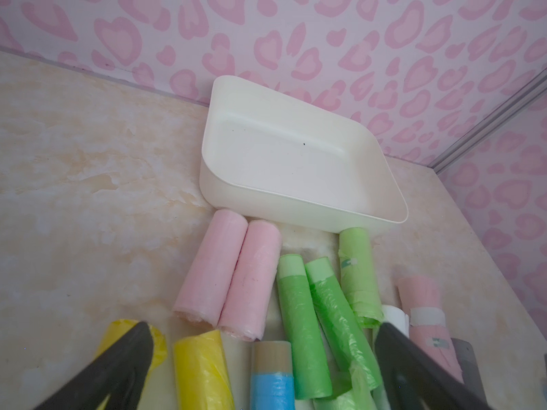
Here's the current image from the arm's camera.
1. If the next step is backing off from the green roll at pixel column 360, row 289, which way, right or left in the camera image, should the gripper head?
left
2. A stop to keep the green roll from being dragged toward the gripper should go on which side of the green roll, left or right, in the camera's view?
left
